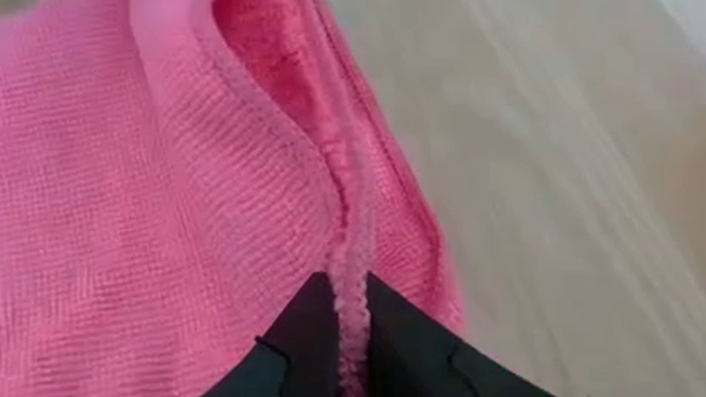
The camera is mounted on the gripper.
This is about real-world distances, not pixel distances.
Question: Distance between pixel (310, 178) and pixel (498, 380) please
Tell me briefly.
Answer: I get 0.063 metres.

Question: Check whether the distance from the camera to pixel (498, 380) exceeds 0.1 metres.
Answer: No.

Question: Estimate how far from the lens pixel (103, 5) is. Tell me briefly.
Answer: It's about 0.177 metres away.

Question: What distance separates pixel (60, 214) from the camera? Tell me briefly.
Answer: 0.148 metres.

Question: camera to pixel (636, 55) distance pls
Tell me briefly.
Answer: About 0.207 metres from the camera.

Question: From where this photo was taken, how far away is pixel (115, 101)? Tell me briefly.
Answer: The camera is 0.165 metres from pixel (115, 101).

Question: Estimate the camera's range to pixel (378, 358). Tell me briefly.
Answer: About 0.080 metres from the camera.

